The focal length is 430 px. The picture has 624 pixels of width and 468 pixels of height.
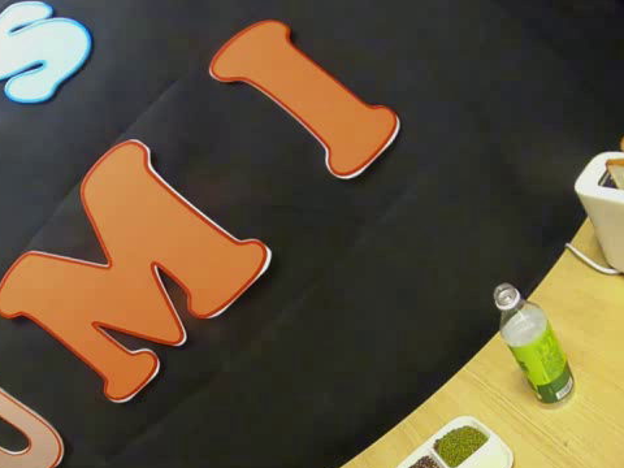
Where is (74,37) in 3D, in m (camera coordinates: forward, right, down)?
(0.549, -0.335, -0.405)

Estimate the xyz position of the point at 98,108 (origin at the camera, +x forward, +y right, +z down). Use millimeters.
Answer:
(565, -303, -240)

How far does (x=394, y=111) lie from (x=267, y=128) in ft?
0.72

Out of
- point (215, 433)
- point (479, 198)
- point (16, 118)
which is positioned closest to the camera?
point (16, 118)

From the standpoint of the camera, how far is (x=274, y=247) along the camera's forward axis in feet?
2.09

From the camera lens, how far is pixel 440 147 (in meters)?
0.69

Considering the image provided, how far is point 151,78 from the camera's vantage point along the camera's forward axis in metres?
0.58

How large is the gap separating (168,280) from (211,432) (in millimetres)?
320

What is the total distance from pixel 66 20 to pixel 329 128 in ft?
1.57

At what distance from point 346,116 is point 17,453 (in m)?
0.96

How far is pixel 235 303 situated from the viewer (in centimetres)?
62.5

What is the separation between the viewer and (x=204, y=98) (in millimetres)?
601

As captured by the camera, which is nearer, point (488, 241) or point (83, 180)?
point (83, 180)

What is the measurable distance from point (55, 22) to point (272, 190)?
49.8 centimetres

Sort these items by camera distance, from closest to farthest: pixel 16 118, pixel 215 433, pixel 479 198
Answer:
pixel 16 118, pixel 215 433, pixel 479 198

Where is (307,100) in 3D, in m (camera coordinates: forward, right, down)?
(0.635, 0.010, -0.238)

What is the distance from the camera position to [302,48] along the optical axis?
631 mm

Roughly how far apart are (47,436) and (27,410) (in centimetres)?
7.8

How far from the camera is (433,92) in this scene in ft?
2.23

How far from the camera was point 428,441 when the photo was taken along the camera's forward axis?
580 mm

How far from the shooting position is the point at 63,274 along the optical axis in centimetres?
55.4

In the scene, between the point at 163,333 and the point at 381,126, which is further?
the point at 381,126

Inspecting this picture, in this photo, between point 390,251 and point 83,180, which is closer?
point 83,180
